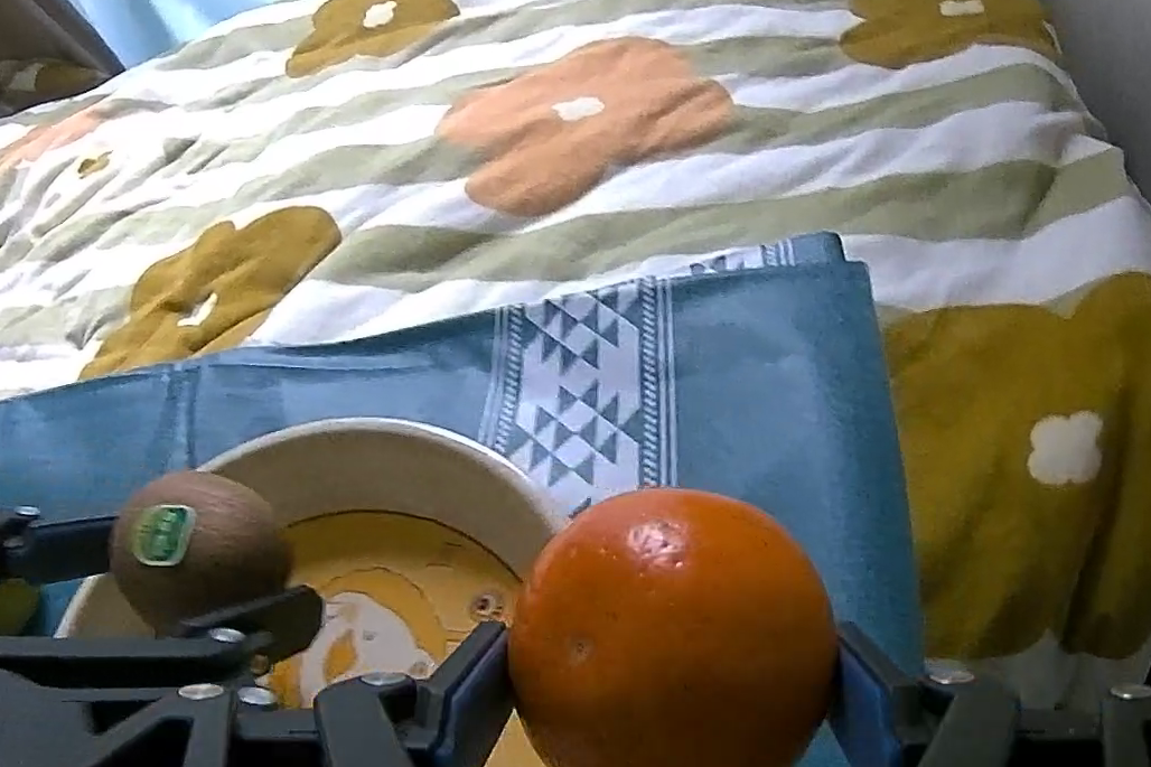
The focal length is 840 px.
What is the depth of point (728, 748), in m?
0.113
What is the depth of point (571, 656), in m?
0.116
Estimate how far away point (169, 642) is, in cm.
15.7
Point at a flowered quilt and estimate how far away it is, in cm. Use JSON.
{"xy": [615, 103], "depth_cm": 74.8}
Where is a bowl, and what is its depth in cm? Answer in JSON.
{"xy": [415, 533], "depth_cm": 26.0}
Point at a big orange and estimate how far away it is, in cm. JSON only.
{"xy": [671, 649], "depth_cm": 11.2}
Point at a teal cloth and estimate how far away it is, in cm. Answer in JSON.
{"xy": [746, 381], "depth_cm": 28.0}
